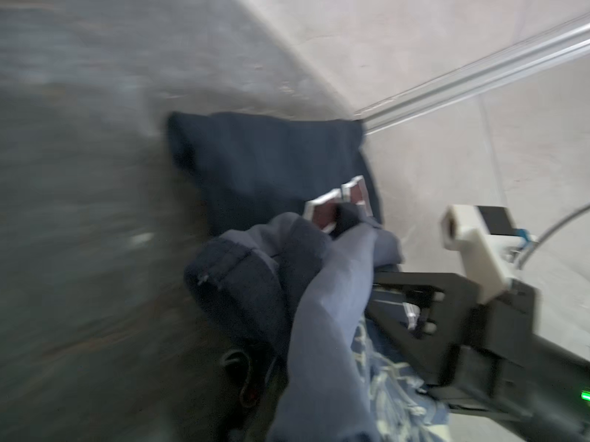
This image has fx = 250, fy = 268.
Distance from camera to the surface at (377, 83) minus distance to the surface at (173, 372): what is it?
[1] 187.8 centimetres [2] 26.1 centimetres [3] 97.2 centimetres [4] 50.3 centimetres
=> 2
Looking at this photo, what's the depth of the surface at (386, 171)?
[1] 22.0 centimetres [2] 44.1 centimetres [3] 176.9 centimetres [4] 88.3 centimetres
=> 2
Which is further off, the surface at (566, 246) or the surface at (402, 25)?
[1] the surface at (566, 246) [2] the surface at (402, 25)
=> 1
